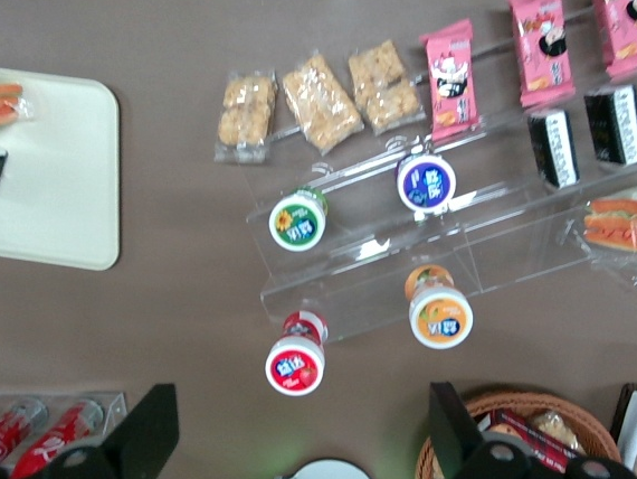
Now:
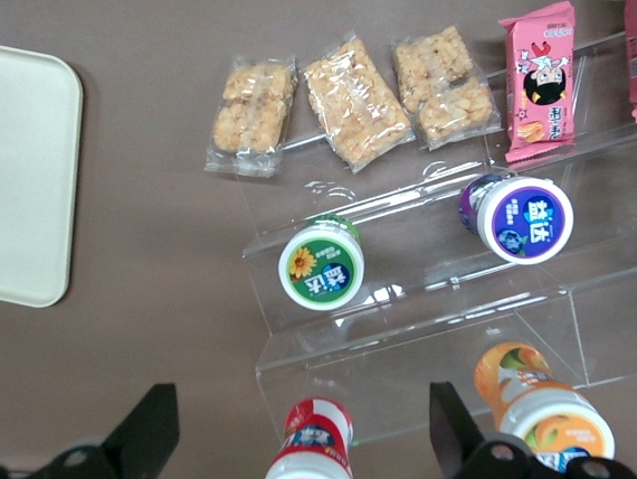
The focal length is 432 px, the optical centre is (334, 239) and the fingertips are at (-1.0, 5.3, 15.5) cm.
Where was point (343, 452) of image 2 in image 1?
[318, 339]
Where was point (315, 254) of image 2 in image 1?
[291, 214]
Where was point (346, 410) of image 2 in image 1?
[322, 317]
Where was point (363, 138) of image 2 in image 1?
[327, 129]
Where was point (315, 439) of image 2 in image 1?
[300, 331]
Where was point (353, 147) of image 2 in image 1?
[320, 136]
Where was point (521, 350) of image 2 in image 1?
[431, 269]
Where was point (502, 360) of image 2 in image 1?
[418, 276]
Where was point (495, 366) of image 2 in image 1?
[414, 279]
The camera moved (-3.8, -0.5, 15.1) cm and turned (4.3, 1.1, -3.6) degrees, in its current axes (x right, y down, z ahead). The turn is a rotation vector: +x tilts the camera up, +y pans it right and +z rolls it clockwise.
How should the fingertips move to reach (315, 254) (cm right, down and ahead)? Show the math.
Match in image 1: (291, 214)
Lens distortion: small
Without the rotation = (291, 214) rotated by (-4.3, -1.1, 3.6) degrees = (283, 243)
Shift in x = 283 − 315 = -32 px
Pixels from centre = 283 − 334 = -51 px
Depth = (focal length × move right − pixels from centre × move ahead) ÷ shift = (432 × (-3.8) − (-51) × 15.1) ÷ (-32) = (-1641.6 − (-770.1)) ÷ (-32) = -871.5 ÷ (-32) = 27.2 cm
Right of the camera = (x − centre x) × depth ÷ focal length = (315 − 334) × 27.2 ÷ 432 = -1.2 cm
Down from the camera = (y − centre y) × depth ÷ focal length = (254 − 239) × 27.2 ÷ 432 = 0.9 cm
Offset = (right, down, depth) − fingertips = (-1.2, 0.9, 27.2) − (-1.0, 5.3, 15.5) = (-0.2, -4.4, 11.7) cm
Is that point where the fingertips would close? no
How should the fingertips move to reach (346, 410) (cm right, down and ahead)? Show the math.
Match in image 1: (322, 317)
Lens distortion: small
Without the rotation = (322, 317) rotated by (-4.3, -1.1, 3.6) degrees = (307, 350)
Shift in y = 350 − 410 = -60 px
Pixels from centre = 350 − 239 = 111 px
Depth = (focal length × move down − pixels from centre × move ahead) ÷ shift = (432 × (-0.5) − 111 × 15.1) ÷ (-60) = (-216 − 1676.1) ÷ (-60) = -1892.1 ÷ (-60) = 31.5 cm
Right of the camera = (x − centre x) × depth ÷ focal length = (346 − 334) × 31.5 ÷ 432 = 0.9 cm
Down from the camera = (y − centre y) × depth ÷ focal length = (410 − 239) × 31.5 ÷ 432 = 12.5 cm
Offset = (right, down, depth) − fingertips = (0.9, 12.5, 31.5) − (-1.0, 5.3, 15.5) = (1.9, 7.2, 16.0) cm
Is that point where the fingertips would close? no
